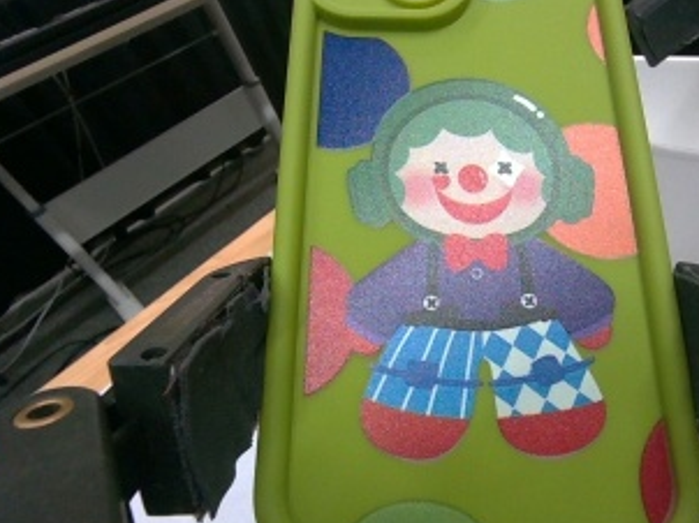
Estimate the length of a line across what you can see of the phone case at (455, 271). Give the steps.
Physical size ≈ 6.8 cm
Opposite edges: (275, 273), (671, 270)
Size in the image = √((671 - 275)² + (273 - 270)²) = 396 px
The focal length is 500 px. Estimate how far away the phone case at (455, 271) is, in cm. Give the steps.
Depth = focal length × physical size / size in the image = 500 × 6.8 / 396 = 8.6 cm
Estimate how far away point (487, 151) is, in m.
0.10
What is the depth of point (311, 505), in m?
0.08
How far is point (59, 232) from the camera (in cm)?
141.1
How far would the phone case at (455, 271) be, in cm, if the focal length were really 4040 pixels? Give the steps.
Depth = focal length × physical size / size in the image = 4040 × 6.8 / 396 = 69.4 cm
